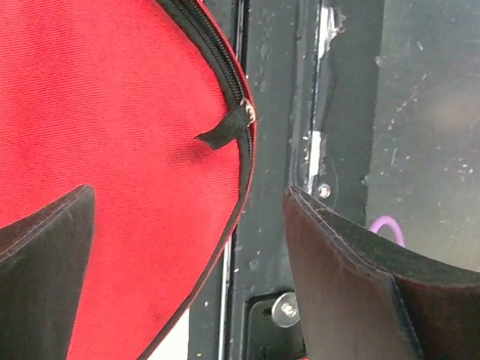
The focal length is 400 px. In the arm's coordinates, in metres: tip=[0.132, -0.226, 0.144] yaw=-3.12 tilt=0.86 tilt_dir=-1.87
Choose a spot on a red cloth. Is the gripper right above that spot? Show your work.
Red cloth: pixel (36, 77)
Spot straight below the gripper: (157, 176)
Gap right in the picture ≈ -0.055 m
Gap up in the picture ≈ 0.049 m
Picture right, in the arm's axes = (cos(yaw), sin(yaw)) = (cos(-3.12), sin(-3.12)) = (-1.000, -0.022)
Picture up, in the arm's axes = (-sin(yaw), cos(yaw)) = (0.022, -1.000)
Move = gap right * picture right + gap up * picture up = -0.055 * (-1.000, -0.022) + 0.049 * (0.022, -1.000) = (0.056, -0.048) m
New position = tip + move = (0.132, -0.226) + (0.056, -0.048) = (0.188, -0.274) m
Distance to move = sqrt(0.056^2 + (-0.048)^2) = 0.074 m
Lined up (within 0.02 m)? 0.074 >= 0.02, so no
